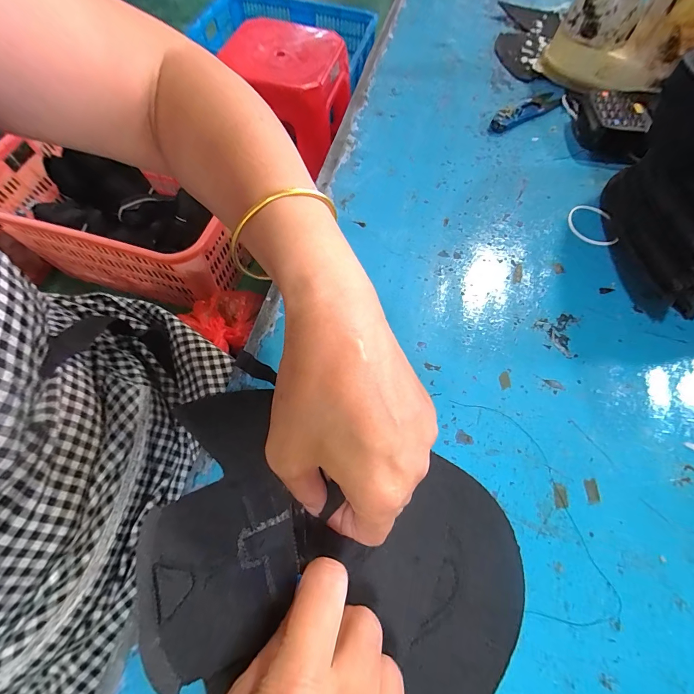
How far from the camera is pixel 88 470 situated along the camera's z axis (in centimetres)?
24.4

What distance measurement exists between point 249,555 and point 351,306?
5.98 inches

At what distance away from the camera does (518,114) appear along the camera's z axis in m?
0.369

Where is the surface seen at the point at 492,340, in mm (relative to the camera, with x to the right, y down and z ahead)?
(110, -5, 258)

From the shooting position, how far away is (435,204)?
315mm

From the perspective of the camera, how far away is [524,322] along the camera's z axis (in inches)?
10.48

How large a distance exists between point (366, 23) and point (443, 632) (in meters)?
1.614

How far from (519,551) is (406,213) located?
268 mm

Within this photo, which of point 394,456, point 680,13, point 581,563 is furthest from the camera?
point 680,13

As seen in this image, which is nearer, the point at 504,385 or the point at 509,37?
the point at 504,385

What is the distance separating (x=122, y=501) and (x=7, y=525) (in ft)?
0.262

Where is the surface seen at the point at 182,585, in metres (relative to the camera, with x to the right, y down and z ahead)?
(-0.087, 0.126, 0.180)

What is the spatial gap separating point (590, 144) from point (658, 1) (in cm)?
20.7

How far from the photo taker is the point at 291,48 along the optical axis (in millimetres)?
961

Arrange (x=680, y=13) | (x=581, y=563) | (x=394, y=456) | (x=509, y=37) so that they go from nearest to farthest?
(x=394, y=456)
(x=581, y=563)
(x=680, y=13)
(x=509, y=37)

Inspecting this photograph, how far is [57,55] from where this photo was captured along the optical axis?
0.531 ft

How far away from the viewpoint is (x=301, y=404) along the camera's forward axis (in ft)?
0.462

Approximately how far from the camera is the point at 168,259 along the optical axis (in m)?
0.790

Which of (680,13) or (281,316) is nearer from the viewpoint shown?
(281,316)

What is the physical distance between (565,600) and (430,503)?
3.43 inches

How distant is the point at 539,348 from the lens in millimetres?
258

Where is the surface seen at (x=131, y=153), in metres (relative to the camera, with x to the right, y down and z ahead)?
(-0.139, -0.126, 0.221)
